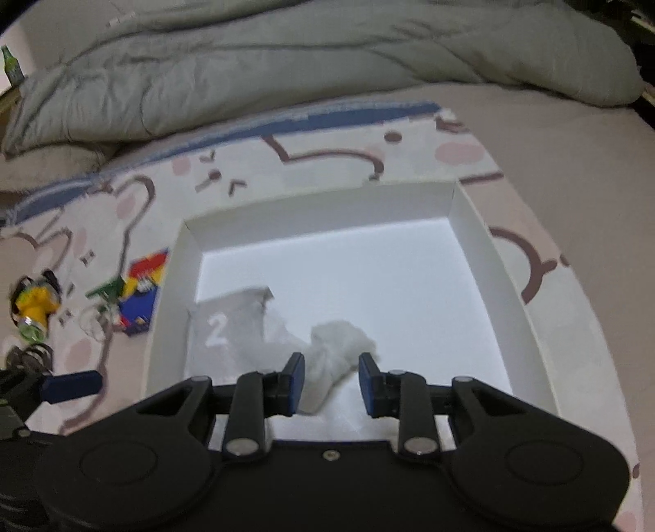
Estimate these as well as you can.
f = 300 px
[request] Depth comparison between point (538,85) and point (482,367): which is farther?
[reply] point (538,85)
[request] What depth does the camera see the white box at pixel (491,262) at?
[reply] 22.2cm
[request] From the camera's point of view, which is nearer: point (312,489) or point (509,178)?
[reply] point (312,489)
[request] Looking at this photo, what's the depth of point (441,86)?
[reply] 50.6cm
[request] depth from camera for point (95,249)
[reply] 33.6cm
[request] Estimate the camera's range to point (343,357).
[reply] 20.1cm
